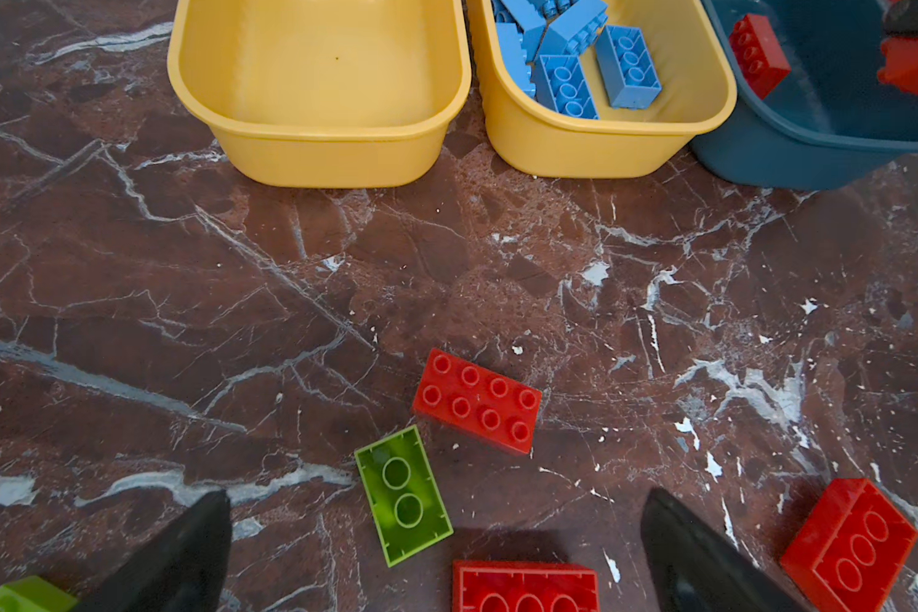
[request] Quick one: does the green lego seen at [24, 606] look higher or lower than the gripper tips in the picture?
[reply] lower
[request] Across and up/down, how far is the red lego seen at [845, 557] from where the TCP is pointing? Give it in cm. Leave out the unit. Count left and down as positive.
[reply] (-21.2, +12.6)
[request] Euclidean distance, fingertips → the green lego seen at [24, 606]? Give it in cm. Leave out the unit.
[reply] 18.8
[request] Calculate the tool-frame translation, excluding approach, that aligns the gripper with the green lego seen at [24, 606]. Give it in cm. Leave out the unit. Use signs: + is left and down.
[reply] (+16.0, +9.3)
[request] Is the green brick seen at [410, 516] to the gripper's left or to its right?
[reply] left
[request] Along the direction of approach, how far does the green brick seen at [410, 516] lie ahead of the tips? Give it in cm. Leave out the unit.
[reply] 6.6
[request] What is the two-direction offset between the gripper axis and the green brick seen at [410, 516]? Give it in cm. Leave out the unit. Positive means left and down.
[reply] (+1.0, +9.1)
